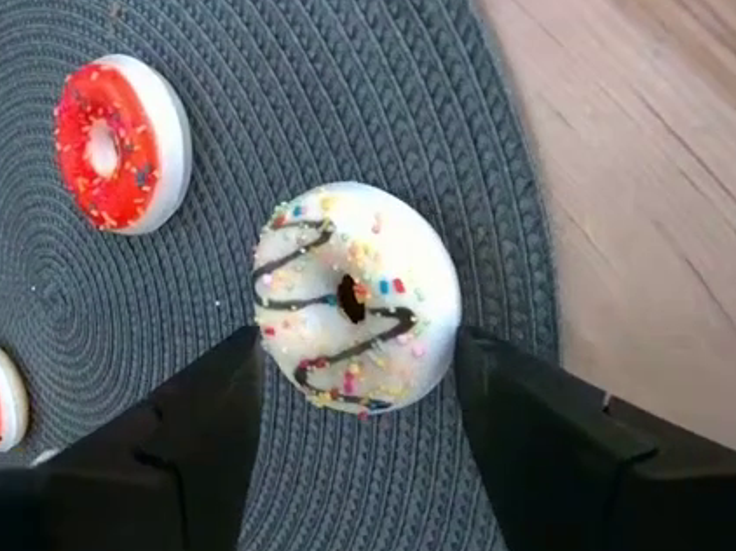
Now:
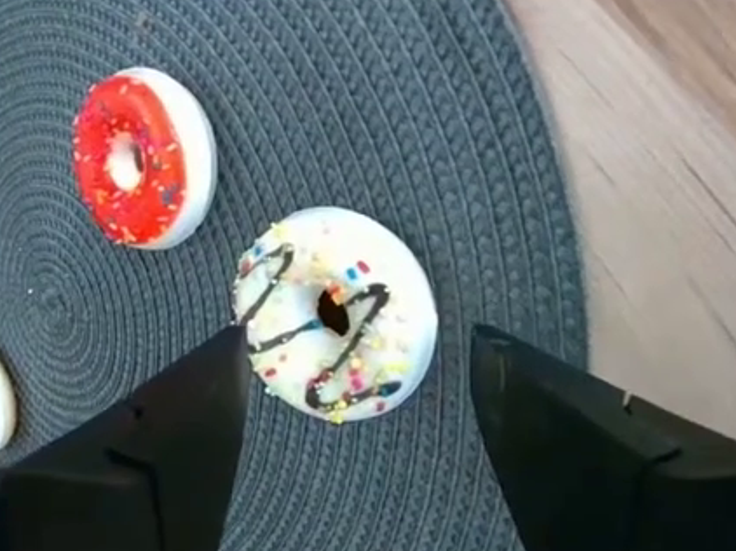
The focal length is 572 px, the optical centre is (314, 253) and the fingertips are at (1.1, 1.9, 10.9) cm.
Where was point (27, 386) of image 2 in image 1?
[36, 382]
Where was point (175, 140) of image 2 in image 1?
[145, 121]
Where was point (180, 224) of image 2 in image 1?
[157, 205]
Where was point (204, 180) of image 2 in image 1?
[178, 161]
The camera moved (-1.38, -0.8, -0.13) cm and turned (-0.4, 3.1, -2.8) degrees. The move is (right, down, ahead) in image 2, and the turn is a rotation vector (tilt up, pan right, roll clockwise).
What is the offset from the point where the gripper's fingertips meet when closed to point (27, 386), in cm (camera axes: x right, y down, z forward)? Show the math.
Same point in image 1: (36, 382)
Lens distortion: small
Corrected for the turn = (36, 382) rotated by (0.4, -3.1, 2.8) degrees = (-9, 367)
Shift in x = -9 − 27 = -36 px
Pixels from centre = -9 − 314 = -323 px
Depth = (focal length × move right − pixels from centre × move ahead) ÷ shift = (572 × (-1.38) − (-323) × (-0.13)) ÷ (-36) = (-789.36 − 41.99) ÷ (-36) = -831.35 ÷ (-36) = 23.1 cm
Right of the camera = (x − centre x) × depth ÷ focal length = (27 − 314) × 23.1 ÷ 572 = -11.6 cm
Down from the camera = (y − centre y) × depth ÷ focal length = (386 − 253) × 23.1 ÷ 572 = 5.4 cm
Offset = (right, down, depth) − fingertips = (-11.6, 5.4, 23.1) − (1.1, 1.9, 10.9) = (-12.7, 3.5, 12.2) cm
Would the fingertips close on that exact spot? no
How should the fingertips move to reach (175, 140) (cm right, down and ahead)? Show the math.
Same point in image 1: (145, 121)
Lens distortion: small
Corrected for the turn = (145, 121) rotated by (0.4, -3.1, 2.8) degrees = (117, 105)
Shift in x = 117 − 175 = -58 px
Pixels from centre = 117 − 314 = -197 px
Depth = (focal length × move right − pixels from centre × move ahead) ÷ shift = (572 × (-1.38) − (-197) × (-0.13)) ÷ (-58) = (-789.36 − 25.61) ÷ (-58) = -814.97 ÷ (-58) = 14.1 cm
Right of the camera = (x − centre x) × depth ÷ focal length = (175 − 314) × 14.1 ÷ 572 = -3.4 cm
Down from the camera = (y − centre y) × depth ÷ focal length = (140 − 253) × 14.1 ÷ 572 = -2.8 cm
Offset = (right, down, depth) − fingertips = (-3.4, -2.8, 14.1) − (1.1, 1.9, 10.9) = (-4.5, -4.7, 3.2) cm
Would the fingertips close on that exact spot? no
